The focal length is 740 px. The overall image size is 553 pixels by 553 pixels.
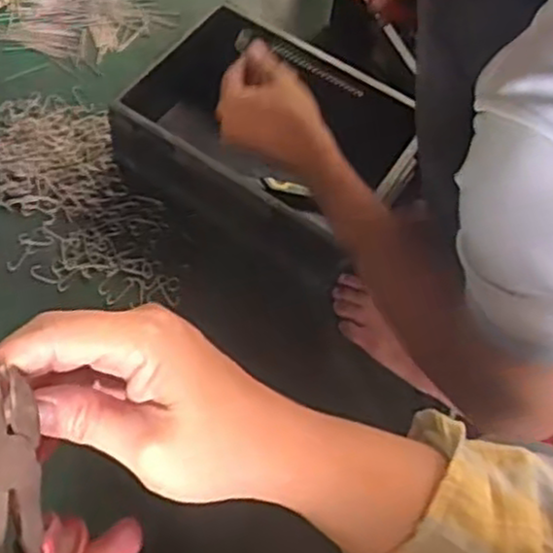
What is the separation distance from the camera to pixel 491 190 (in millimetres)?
417

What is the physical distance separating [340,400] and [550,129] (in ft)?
1.852

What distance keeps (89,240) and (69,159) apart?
0.118 meters

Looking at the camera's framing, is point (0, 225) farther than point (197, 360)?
Yes

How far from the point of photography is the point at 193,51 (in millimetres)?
973

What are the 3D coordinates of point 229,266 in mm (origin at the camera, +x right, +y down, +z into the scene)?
(-59, -13, 920)

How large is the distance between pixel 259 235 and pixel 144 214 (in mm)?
162

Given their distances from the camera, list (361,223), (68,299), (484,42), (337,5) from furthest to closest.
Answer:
(337,5) → (68,299) → (361,223) → (484,42)

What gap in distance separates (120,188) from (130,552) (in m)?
0.691

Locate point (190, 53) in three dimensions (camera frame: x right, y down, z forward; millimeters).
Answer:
(-117, -303, 975)

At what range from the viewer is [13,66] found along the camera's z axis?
1.009 metres

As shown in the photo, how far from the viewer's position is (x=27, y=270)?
2.835 feet

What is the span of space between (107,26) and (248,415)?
92.4 cm

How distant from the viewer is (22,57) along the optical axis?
39.85 inches

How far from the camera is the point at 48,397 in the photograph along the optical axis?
284 mm

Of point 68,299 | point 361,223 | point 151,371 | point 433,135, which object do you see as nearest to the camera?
point 151,371

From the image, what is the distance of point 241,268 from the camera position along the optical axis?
912 mm

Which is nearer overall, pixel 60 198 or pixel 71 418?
pixel 71 418

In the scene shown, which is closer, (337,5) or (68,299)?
(68,299)

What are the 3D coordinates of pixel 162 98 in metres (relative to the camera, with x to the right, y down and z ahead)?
(-0.158, -0.248, 1.002)

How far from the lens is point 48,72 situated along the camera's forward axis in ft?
3.219

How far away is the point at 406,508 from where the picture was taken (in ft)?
1.003

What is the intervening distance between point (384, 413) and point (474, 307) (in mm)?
375
